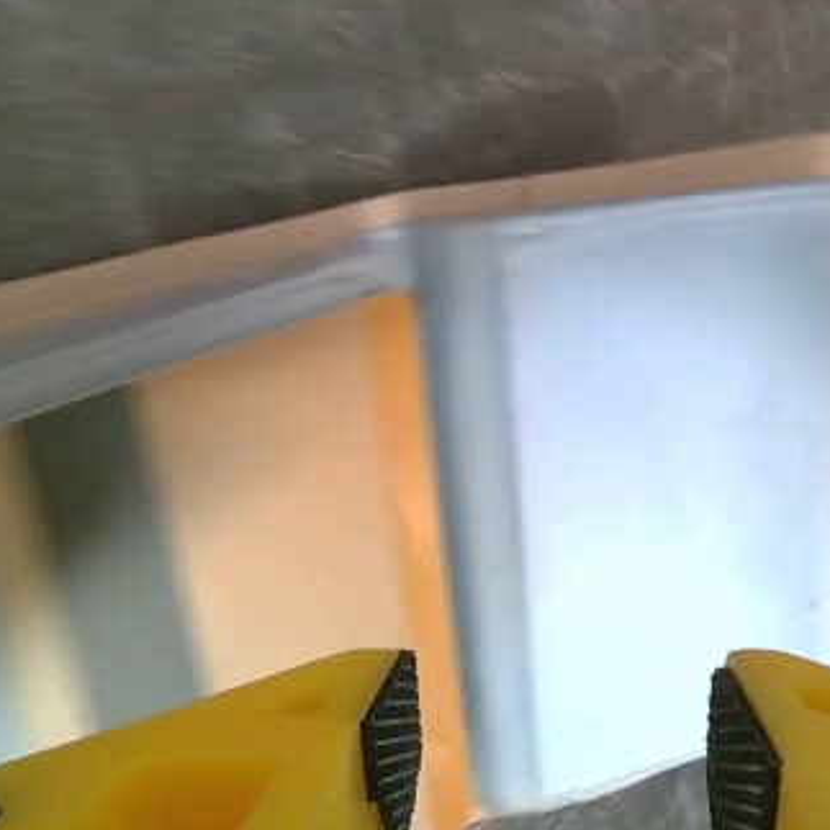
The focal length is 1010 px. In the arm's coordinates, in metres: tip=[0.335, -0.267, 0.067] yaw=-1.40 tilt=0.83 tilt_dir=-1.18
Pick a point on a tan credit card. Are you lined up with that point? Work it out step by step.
Tan credit card: pixel (268, 515)
Spot straight below the gripper: (309, 542)
Error right in the picture ≈ -0.005 m
Error up in the picture ≈ 0.005 m
Picture right, in the arm's axes = (cos(yaw), sin(yaw)) = (cos(-1.40), sin(-1.40)) = (0.170, -0.985)
Picture up, in the arm's axes = (-sin(yaw), cos(yaw)) = (0.985, 0.170)
Move = error right × picture right + error up × picture up = -0.005 × (0.170, -0.985) + 0.005 × (0.985, 0.170) = (0.004, 0.006) m
Target = tip + move = (0.335, -0.267) + (0.004, 0.006) = (0.339, -0.261) m
Distance to move = √(0.004² + 0.006²) = 0.007 m
Lined up (within 0.02 m)? 0.007 < 0.02, so yes
